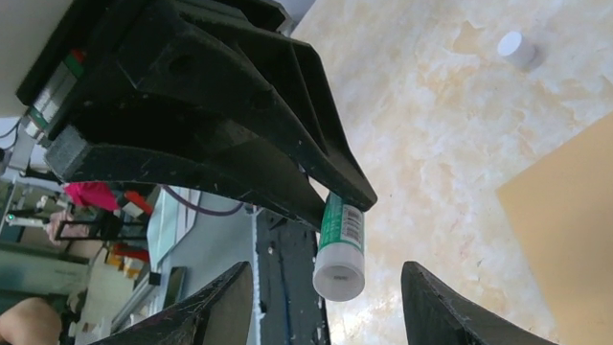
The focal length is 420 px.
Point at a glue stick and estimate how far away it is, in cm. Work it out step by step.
Pixel: (339, 258)
Edges: (319, 247), (363, 247)
Size in pixels = 363 - 319 = 44 px
Physical size: about 1.7 cm
Depth = focal length * physical size / size in pixels = 420 * 1.7 / 44 = 16.2 cm
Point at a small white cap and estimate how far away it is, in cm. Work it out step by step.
Pixel: (516, 49)
Edges: (503, 37), (529, 61)
Size in pixels = sqrt((529 - 503)^2 + (61 - 37)^2) = 35 px
Physical size: about 2.7 cm
Depth = focal length * physical size / size in pixels = 420 * 2.7 / 35 = 32.4 cm
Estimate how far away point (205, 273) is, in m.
0.69
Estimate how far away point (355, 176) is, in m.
0.18
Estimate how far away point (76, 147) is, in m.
0.12
